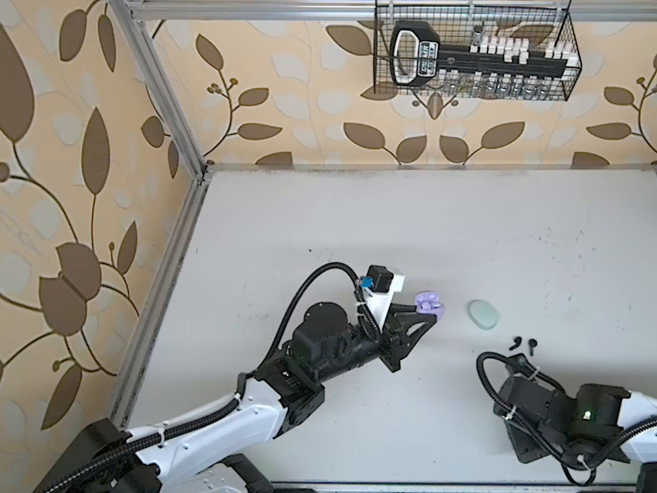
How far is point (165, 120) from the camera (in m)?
1.123
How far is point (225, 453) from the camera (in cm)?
53.1
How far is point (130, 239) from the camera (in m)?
0.985
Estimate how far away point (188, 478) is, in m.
0.497
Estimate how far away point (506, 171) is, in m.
1.216
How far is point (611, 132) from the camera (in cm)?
117.8
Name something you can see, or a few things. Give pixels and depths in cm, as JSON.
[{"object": "black tool in basket", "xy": [418, 54], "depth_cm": 84.8}]
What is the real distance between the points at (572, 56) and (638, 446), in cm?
60.6
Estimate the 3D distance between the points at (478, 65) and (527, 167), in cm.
43.8
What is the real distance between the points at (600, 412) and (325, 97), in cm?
82.9
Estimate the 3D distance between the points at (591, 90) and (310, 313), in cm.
80.7
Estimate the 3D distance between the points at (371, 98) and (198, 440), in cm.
79.5
